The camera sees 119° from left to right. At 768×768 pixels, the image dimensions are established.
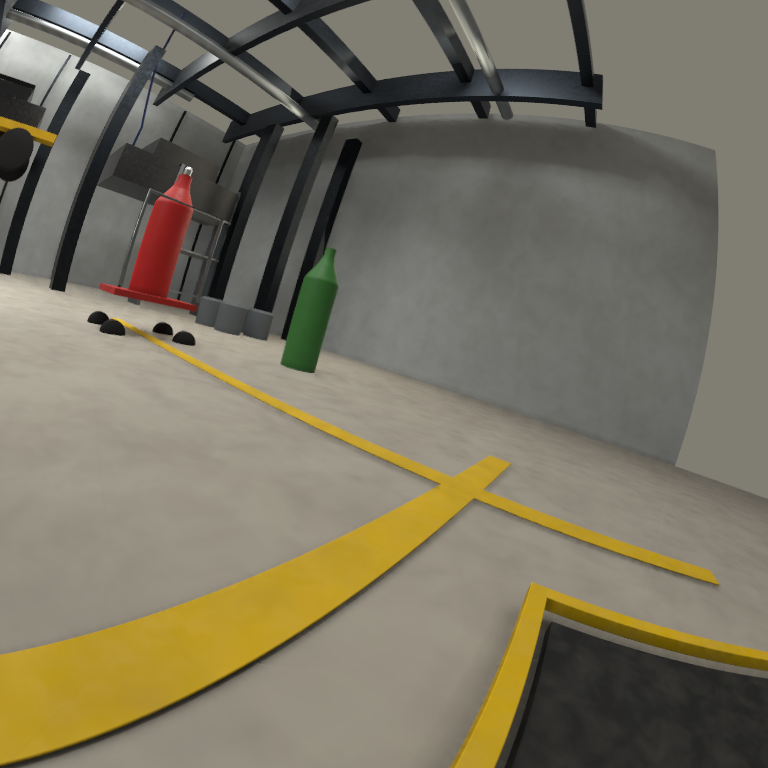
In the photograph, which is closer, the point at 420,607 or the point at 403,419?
the point at 420,607

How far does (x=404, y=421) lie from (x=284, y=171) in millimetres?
7443

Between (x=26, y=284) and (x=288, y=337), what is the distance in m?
3.839

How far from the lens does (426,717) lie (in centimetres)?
24.8

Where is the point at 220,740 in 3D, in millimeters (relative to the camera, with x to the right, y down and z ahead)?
(-127, 278, 169)

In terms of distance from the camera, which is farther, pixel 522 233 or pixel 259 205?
pixel 259 205

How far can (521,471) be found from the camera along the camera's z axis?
137.5 centimetres

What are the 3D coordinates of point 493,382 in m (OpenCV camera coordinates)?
(1.433, -0.020, 4.679)

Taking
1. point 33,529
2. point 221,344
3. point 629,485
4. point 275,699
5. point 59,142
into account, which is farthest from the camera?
point 59,142

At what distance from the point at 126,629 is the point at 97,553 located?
0.432ft

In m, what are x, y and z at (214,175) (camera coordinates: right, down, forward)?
(-2.721, -3.347, 4.828)

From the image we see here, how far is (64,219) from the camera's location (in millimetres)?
4886

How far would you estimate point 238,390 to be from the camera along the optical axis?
1.381m

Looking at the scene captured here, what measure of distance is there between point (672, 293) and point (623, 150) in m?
2.241

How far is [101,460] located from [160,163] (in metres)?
5.423

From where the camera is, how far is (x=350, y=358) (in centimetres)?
568.8

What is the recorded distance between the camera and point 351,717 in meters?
0.234

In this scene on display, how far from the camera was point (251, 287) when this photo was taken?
7.103 meters

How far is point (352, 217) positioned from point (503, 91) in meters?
3.301

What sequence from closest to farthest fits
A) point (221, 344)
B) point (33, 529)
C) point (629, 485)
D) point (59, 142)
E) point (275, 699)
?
point (275, 699)
point (33, 529)
point (629, 485)
point (221, 344)
point (59, 142)

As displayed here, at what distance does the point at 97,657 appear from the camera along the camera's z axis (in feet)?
0.601

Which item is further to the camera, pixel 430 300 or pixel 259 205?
pixel 259 205

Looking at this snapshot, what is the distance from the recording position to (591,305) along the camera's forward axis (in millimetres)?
4077
